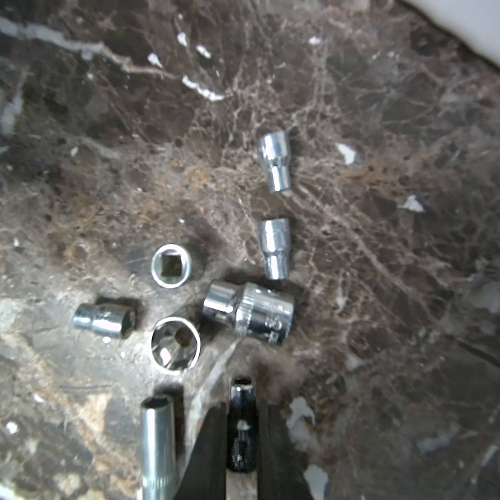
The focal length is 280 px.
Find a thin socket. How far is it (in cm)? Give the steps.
Position in the image: (274, 230)
Edges: (273, 219), (277, 279)
Size in pixels = √((277 − 273)² + (279 − 219)²) = 60 px
Actual size ≈ 1.9 cm
Distance = focal length × actual size / size in pixels = 280 × 1.9 / 60 = 8.9 cm
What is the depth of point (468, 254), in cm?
9.7
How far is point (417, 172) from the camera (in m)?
0.099
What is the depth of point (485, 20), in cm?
8.2
